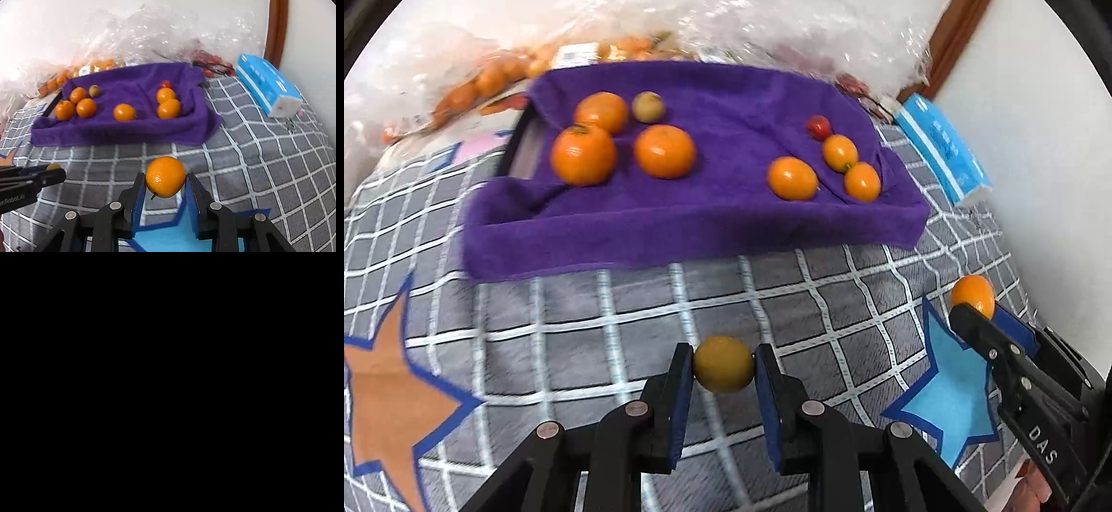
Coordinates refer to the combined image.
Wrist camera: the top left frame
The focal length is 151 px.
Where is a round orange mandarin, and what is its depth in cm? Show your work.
Position in the image: (165, 176)
Endpoints: (163, 156), (167, 198)
Span in the image = √((167 − 163)² + (198 − 156)²) = 42 px
Actual span ≈ 3.2 cm
Distance from the camera = focal length × actual span ÷ span in the image = 151 × 3.2 ÷ 42 = 11.5 cm
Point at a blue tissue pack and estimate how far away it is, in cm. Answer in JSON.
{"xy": [267, 88], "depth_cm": 20.9}
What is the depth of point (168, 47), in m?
0.31
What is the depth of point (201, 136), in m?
0.20
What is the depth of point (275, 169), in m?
0.16
